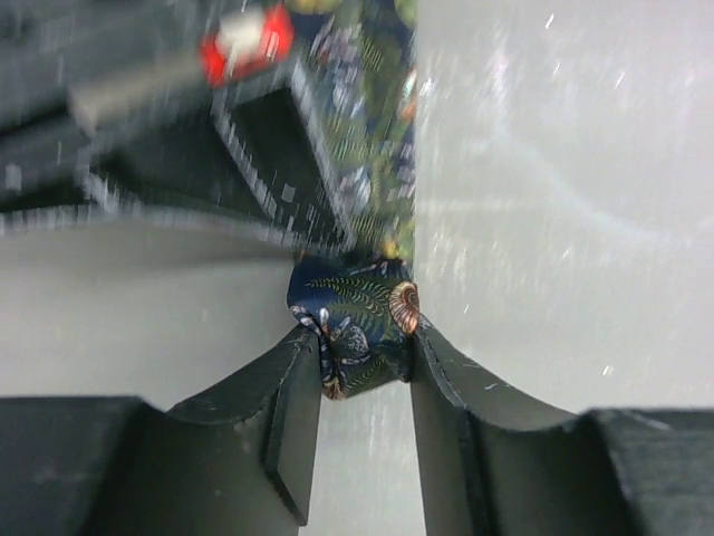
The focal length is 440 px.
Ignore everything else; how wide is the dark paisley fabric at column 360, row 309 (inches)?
1.2 inches, roughly.
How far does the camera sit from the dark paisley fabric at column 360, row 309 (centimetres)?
It's about 12.6 centimetres away.
